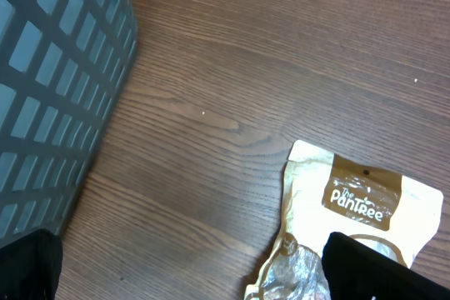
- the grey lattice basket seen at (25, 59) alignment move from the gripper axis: left: 9.1 cm, up: 5.1 cm
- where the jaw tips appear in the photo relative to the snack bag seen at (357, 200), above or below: below
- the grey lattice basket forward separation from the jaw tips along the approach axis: 8.8 cm
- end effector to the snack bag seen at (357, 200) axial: 15.2 cm
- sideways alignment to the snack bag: right: 17.4 cm
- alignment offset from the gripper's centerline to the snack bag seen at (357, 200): right: 17.4 cm, down: 9.4 cm
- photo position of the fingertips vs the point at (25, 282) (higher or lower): higher
